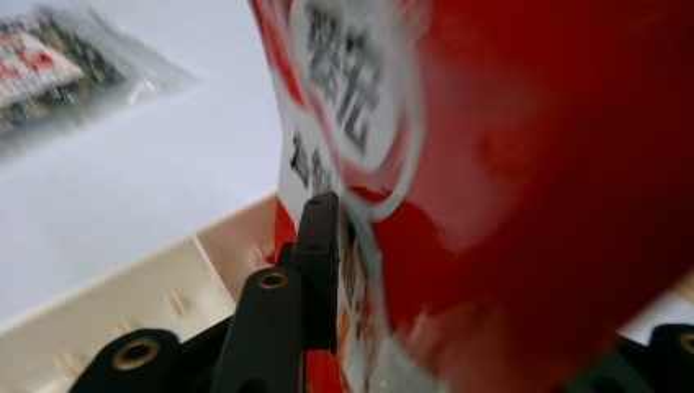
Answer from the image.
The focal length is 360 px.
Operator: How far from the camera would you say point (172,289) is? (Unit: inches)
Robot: 7.3 inches from the camera.
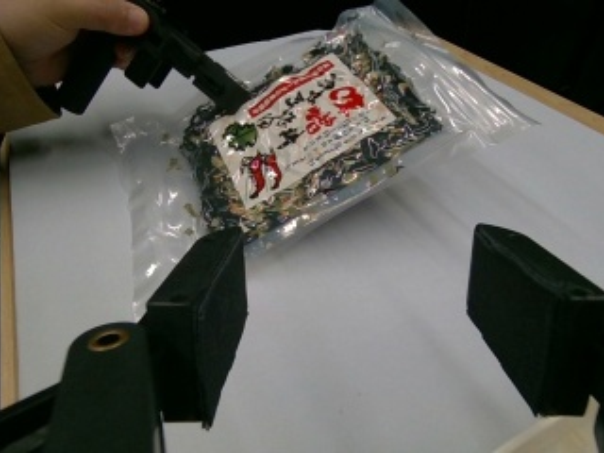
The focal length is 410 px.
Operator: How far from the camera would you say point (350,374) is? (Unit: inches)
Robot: 8.4 inches from the camera.
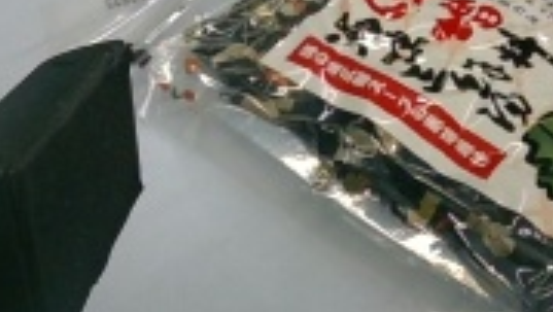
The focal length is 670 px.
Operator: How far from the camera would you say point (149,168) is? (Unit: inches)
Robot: 8.5 inches from the camera.
